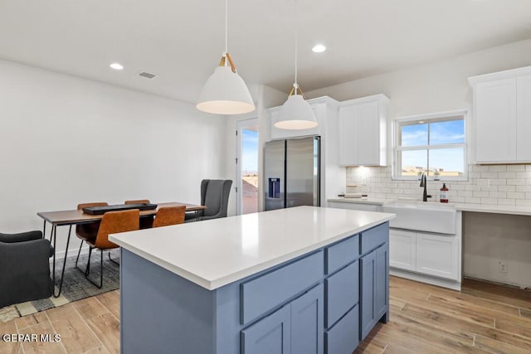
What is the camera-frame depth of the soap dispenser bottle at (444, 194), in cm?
343.0
